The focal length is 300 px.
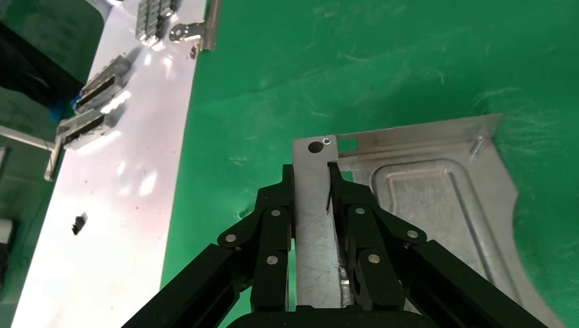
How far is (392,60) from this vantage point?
21.8cm

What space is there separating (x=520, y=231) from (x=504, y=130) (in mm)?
58

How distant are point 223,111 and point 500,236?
229 mm

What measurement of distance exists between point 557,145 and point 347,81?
5.25 inches

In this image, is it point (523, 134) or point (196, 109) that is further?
point (196, 109)

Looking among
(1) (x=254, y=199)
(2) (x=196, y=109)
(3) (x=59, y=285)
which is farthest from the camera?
(3) (x=59, y=285)

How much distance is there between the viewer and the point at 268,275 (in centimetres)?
9.0

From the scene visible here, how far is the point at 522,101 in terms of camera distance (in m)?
0.171

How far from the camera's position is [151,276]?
411mm

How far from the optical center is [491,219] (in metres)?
0.159

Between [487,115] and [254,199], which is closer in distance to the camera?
[487,115]

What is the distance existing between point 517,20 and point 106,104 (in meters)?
0.695

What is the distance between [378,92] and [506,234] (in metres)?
0.118

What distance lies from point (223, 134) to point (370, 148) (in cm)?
13.6

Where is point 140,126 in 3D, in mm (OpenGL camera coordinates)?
(-274, 75, -543)

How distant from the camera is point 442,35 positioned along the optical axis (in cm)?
20.7

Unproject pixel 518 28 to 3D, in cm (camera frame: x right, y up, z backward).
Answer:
(14.4, 8.8, -18.6)

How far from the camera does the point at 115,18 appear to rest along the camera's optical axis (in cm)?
75.9

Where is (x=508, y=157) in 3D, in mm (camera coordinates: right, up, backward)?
(122, 6, -165)

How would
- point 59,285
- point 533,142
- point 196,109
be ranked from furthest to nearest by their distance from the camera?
point 59,285 > point 196,109 > point 533,142

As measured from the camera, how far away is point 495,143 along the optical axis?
0.557ft

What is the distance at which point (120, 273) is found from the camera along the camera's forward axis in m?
0.440

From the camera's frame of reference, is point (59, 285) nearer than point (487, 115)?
No
